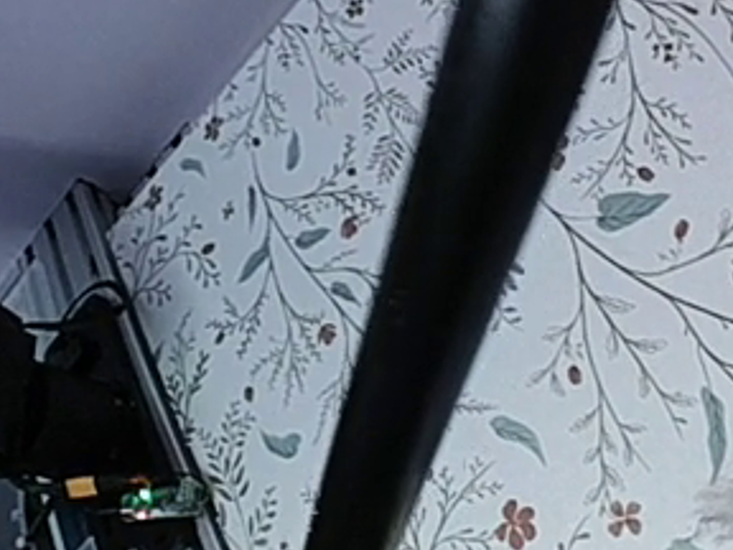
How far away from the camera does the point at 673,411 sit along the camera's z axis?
0.312 m

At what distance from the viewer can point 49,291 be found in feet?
2.016

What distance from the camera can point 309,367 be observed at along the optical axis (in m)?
0.432

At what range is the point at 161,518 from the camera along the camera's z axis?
1.457 ft

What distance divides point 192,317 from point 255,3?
247 millimetres

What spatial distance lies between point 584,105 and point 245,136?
0.228 meters

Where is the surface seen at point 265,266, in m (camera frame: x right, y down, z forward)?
(-0.055, -0.005, 0.476)

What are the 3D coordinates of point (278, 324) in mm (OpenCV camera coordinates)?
(-46, 26, 456)

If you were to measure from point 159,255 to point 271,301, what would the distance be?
0.117 meters

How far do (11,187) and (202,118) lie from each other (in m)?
0.182

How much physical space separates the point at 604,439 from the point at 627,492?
0.93 inches

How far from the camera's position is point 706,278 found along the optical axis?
1.046 feet

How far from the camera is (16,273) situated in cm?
66.0

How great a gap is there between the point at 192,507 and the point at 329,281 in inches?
5.48

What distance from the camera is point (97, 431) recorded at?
1.544 feet

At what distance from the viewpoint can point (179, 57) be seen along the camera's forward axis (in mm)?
613

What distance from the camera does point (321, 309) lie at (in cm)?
43.9

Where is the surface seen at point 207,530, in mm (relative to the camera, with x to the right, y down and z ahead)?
(-81, 136, 439)
